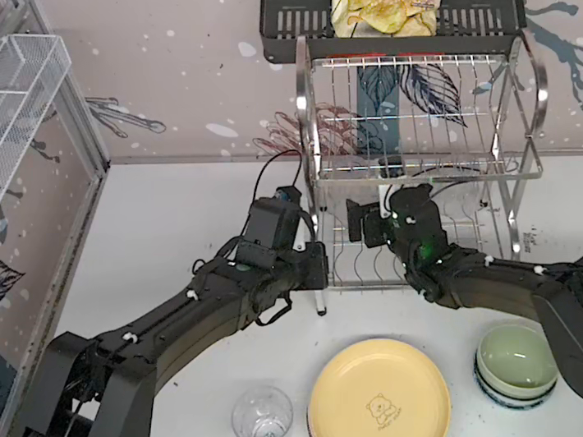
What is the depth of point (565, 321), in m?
0.580
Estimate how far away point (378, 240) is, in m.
0.945
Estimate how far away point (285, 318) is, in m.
0.763
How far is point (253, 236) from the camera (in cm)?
72.2
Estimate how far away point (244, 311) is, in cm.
64.8
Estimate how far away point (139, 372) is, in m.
0.472
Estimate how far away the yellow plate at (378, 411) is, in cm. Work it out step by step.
True size: about 20.8 cm
Edges: (305, 411), (452, 411)
Size in the image = 452 - 305 = 147 px
Focal length: about 600 px
Distance from the camera = focal length * true size / size in the image = 600 * 20.8 / 147 = 84.9 cm
